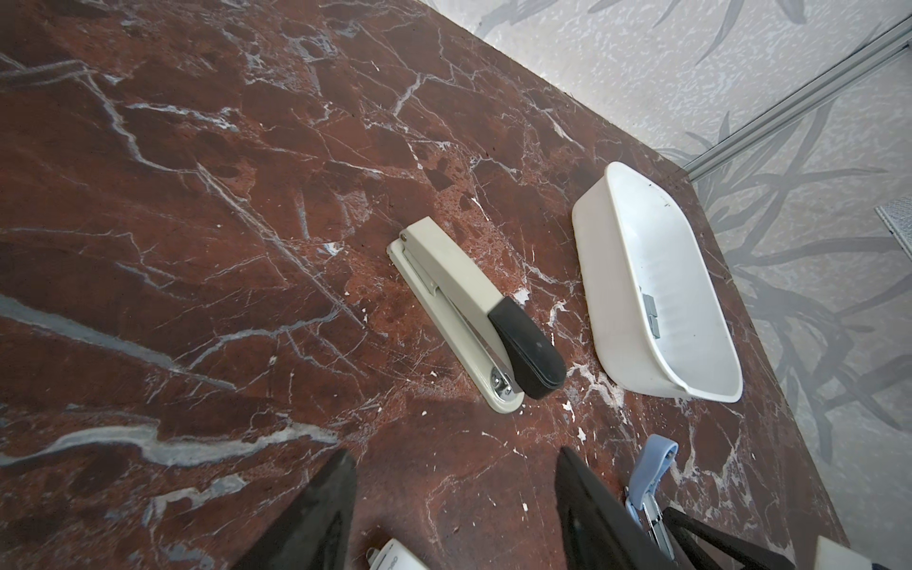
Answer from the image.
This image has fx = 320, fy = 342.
So how far away from us is the large stapler at (x=505, y=351) in this picture?
Answer:
215 mm
Quick one: depth of the white tub at (x=704, y=369)?
Answer:
353 mm
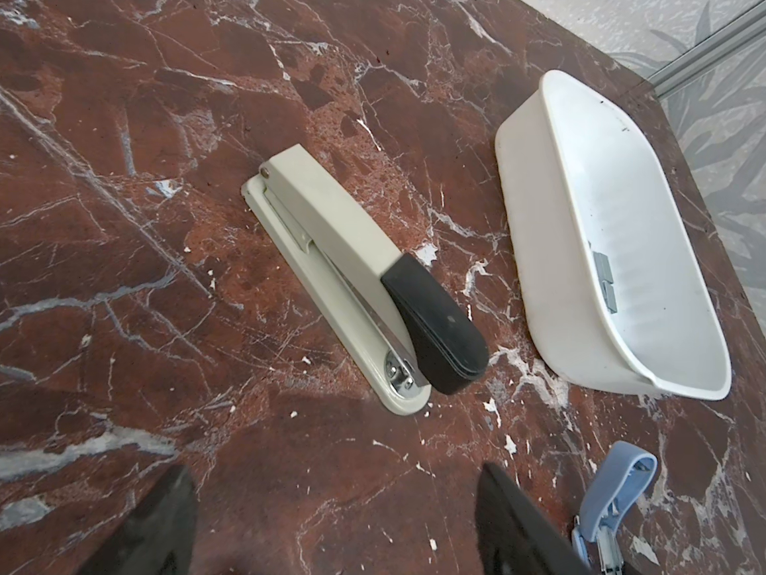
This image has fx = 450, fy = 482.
So how far away from us is the large stapler at (x=413, y=343) in this picture?
Answer:
218 mm
Quick one: depth of the white tub at (x=594, y=152)?
Answer:
444 mm
